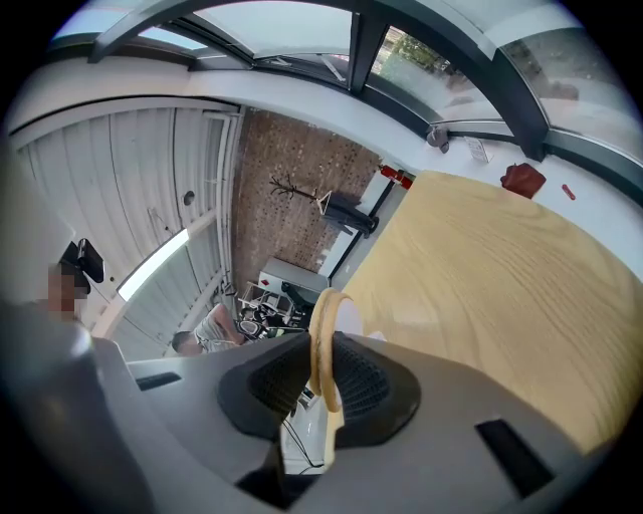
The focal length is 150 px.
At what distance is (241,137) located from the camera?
1894mm

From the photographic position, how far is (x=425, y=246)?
10.78 inches

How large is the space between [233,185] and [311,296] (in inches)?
108.47

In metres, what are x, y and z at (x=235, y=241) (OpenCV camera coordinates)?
(-2.067, -0.418, 3.271)

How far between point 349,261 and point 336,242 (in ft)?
1.52

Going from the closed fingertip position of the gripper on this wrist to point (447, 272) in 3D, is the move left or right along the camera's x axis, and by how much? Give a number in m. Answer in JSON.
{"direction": "right", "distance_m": 0.208}

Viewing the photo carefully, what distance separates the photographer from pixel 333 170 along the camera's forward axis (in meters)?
2.16

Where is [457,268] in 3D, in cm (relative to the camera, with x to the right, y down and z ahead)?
(20.7, 1.4, 18.8)

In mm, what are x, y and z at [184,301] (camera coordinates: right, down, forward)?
(-2992, 919, 2522)

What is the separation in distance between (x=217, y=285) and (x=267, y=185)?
3115 millimetres

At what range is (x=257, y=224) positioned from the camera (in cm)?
293.9

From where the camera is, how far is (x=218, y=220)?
242.5 centimetres

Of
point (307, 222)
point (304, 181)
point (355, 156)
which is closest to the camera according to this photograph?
point (355, 156)

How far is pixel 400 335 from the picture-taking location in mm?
251

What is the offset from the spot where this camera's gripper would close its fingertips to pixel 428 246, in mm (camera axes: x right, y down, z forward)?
(216, -78, 158)

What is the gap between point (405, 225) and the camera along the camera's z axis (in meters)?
0.37

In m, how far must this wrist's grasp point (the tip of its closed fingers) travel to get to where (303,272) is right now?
3.38

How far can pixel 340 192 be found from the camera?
2381 mm

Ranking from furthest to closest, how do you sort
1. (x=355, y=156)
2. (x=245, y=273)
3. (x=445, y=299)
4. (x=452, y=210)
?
(x=245, y=273)
(x=355, y=156)
(x=452, y=210)
(x=445, y=299)

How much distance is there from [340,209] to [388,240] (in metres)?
2.02

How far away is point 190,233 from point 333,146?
8.734 feet

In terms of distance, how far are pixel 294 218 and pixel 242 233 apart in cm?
131.5

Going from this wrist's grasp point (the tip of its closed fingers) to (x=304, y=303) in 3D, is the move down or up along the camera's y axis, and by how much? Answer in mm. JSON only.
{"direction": "down", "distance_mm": 774}

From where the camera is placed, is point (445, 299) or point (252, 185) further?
point (252, 185)

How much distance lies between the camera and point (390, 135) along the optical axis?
0.92 meters

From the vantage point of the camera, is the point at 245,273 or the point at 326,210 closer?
the point at 326,210

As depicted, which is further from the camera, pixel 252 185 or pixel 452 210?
pixel 252 185
